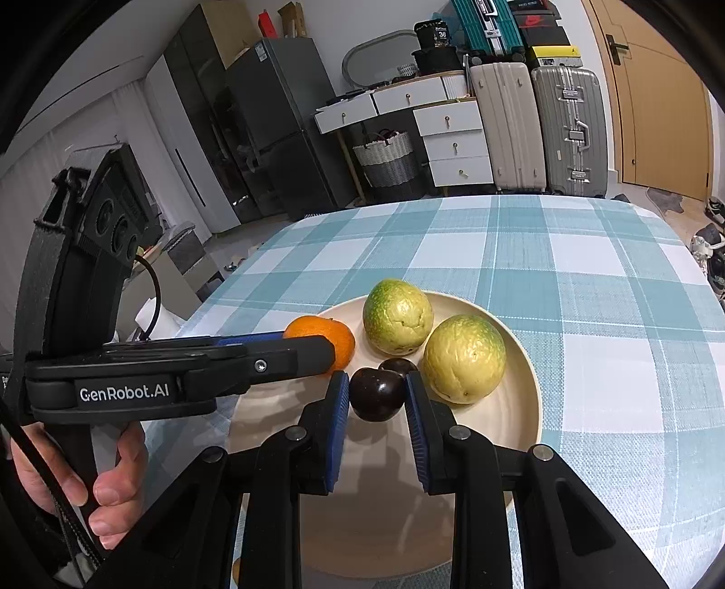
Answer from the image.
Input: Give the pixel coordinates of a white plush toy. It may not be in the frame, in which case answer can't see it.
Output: can't see it
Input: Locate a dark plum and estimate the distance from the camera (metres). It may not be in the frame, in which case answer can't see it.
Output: <377, 393>, 0.120 m
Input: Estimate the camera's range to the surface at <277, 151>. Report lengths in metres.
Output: 1.722
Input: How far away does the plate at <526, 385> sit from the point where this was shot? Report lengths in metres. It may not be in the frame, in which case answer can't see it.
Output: 0.136
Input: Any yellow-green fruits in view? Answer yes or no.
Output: yes
